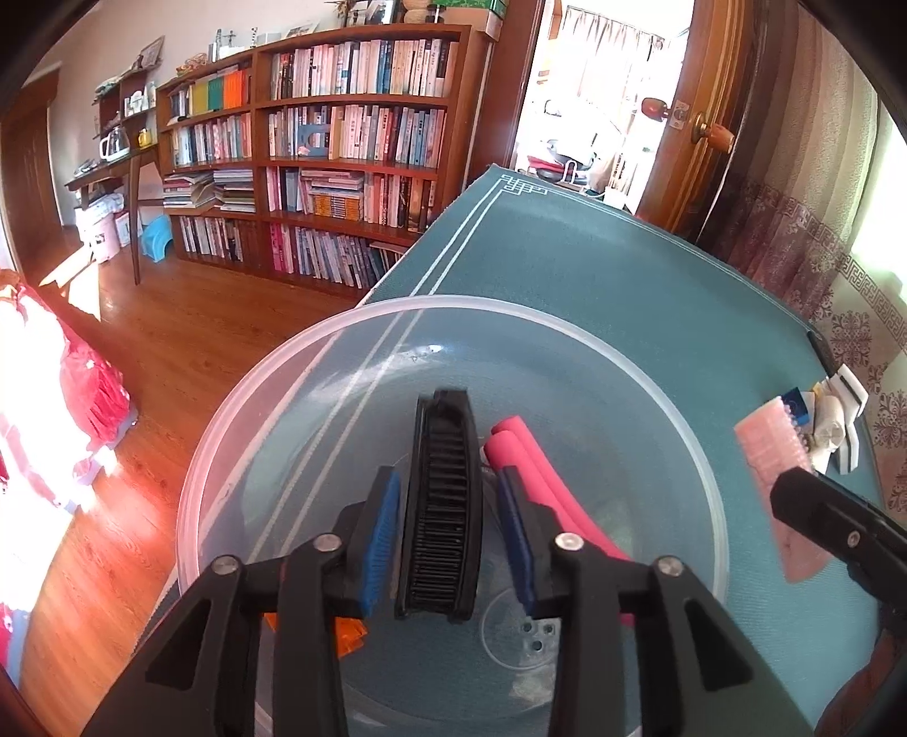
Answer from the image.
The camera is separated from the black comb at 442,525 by 11.4 centimetres.
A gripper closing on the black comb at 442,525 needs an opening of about 2.7 centimetres.
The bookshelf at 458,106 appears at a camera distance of 75.7 centimetres.
